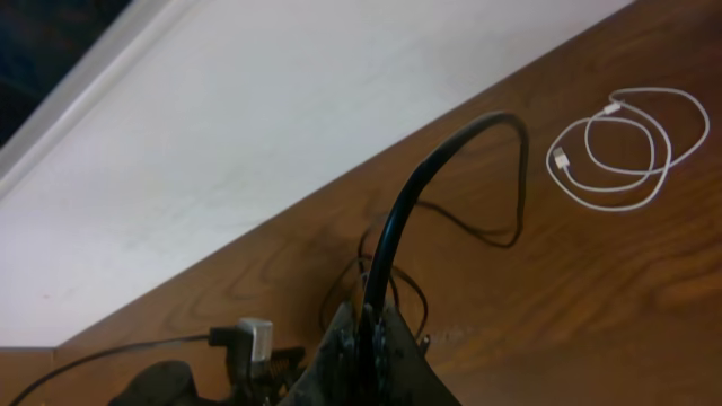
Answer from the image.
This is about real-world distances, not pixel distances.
Distance, the point at 563,70 to the point at 672,254?
271 mm
What's the range from the camera to the point at 563,70?
Somewhere near 503 mm.
What distance is the point at 130,42 from the camera at?
About 380 mm.
When you look at this photo, can you tell me which of the two, the point at 353,157 or the point at 417,261, is positioned farther away from the camera that took it?
The point at 353,157, I'd say.
How far does the point at 353,157 sit from the point at 701,272?
About 460 mm apart.
What depth would a depth sensor at the camera report for the point at 701,272?
360 mm, roughly.
Between the point at 496,369 and the point at 130,42, how far is it?
Around 544 mm, point to point.
